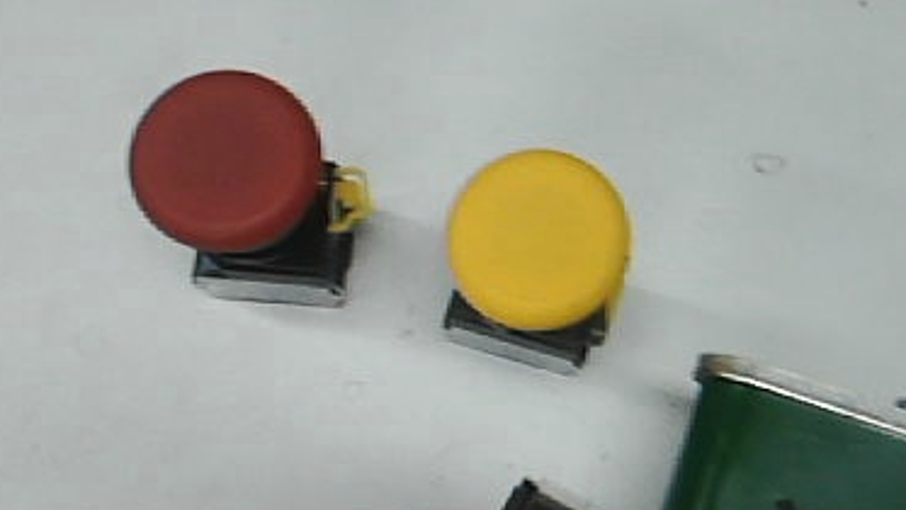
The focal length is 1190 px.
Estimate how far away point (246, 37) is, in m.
0.325
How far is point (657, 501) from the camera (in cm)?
30.7
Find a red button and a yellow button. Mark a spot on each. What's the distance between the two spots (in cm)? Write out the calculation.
Red button: pixel (227, 144), depth ≈ 24.1 cm
Yellow button: pixel (540, 222), depth ≈ 24.2 cm
Offset in the image plane ≈ 6.5 cm
Depth offset = 24.2 − 24.1 = 0.1 cm
Total distance = √(offset in the image plane² + depth offset²) = √(6.5² + 0.1²) = 6.5 cm
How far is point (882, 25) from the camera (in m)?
0.338
